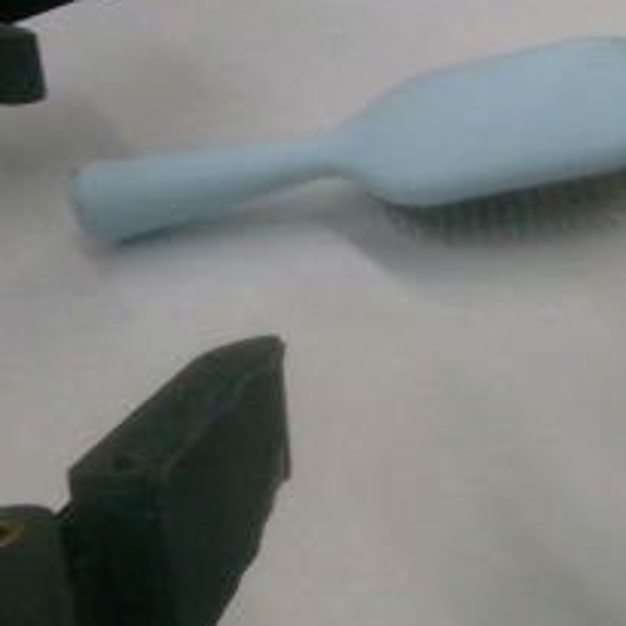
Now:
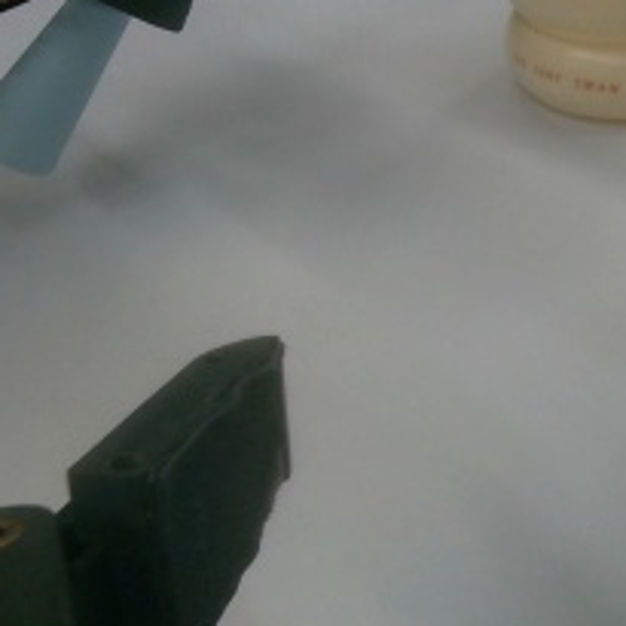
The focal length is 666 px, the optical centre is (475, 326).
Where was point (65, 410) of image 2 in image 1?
hidden
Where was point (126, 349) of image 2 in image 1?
hidden
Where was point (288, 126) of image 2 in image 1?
hidden
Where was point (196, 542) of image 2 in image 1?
on the gripper
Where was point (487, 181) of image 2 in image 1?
out of view
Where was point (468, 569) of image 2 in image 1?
out of view
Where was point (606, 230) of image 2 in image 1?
out of view
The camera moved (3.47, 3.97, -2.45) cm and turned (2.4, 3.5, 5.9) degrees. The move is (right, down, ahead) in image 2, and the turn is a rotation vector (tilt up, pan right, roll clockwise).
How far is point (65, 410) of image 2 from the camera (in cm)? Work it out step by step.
In image 1: hidden, so can't triangulate
Depth by eye: about 20.9 cm
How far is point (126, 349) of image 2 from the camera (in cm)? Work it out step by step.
In image 1: hidden, so can't triangulate
Depth by eye: about 22.3 cm
